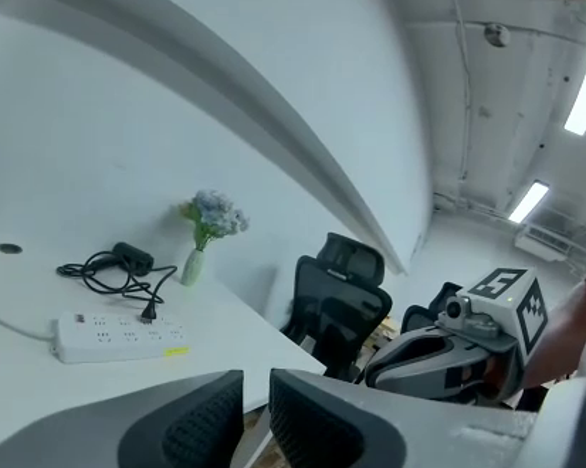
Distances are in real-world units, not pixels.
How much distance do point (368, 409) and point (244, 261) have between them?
1009 millimetres

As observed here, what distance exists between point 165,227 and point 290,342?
57.6 cm

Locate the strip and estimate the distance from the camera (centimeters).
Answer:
(118, 339), 23.7 centimeters

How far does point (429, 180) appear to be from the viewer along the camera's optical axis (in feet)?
11.504

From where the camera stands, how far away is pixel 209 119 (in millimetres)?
719

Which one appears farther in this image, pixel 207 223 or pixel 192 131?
pixel 192 131

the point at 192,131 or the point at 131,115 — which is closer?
the point at 131,115

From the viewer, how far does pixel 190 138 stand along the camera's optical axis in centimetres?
68.5

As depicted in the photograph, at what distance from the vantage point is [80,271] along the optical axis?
1.163ft

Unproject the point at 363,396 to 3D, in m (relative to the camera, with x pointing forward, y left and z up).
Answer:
(0.069, -0.030, -0.062)

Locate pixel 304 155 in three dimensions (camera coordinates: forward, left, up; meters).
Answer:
(1.171, -0.067, 0.435)

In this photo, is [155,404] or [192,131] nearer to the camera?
[155,404]

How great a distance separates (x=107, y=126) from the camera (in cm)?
46.7

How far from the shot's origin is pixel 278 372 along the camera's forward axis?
9.7 centimetres

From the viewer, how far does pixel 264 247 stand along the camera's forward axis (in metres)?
1.107

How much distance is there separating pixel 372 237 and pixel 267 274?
1.589m

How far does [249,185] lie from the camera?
93.5cm

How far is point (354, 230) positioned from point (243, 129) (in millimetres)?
1373
